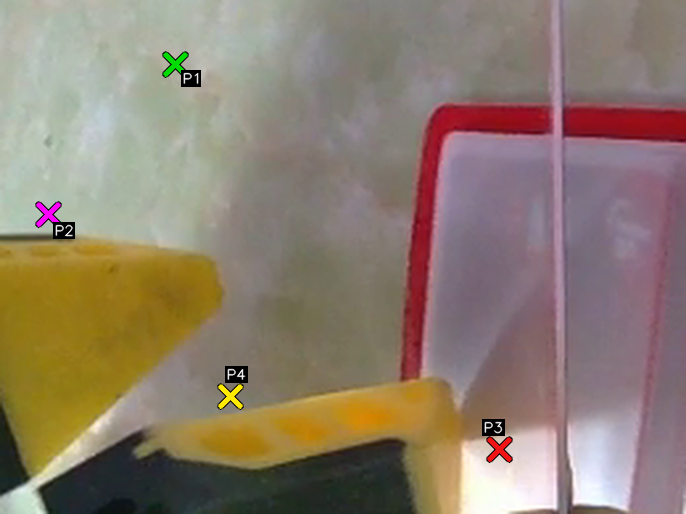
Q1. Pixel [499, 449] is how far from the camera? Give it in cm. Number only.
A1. 20.0

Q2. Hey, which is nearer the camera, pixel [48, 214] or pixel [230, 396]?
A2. pixel [230, 396]

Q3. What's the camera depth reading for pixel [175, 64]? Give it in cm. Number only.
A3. 32.2

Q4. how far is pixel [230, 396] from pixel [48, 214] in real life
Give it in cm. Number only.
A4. 13.9

